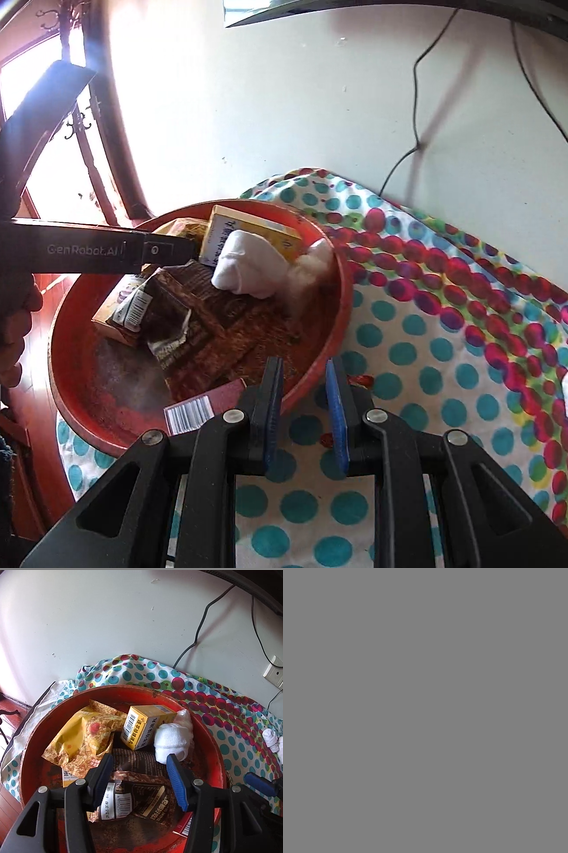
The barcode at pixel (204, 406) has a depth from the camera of 159 millimeters.
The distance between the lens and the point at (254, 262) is 200 millimeters.
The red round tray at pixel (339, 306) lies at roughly 200 millimeters from the camera.
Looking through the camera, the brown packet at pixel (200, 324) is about 199 millimeters away.
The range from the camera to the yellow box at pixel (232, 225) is 231 millimeters.
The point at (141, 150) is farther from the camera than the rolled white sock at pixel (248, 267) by 983 millimeters.
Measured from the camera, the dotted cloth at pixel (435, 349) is 204 millimeters away.
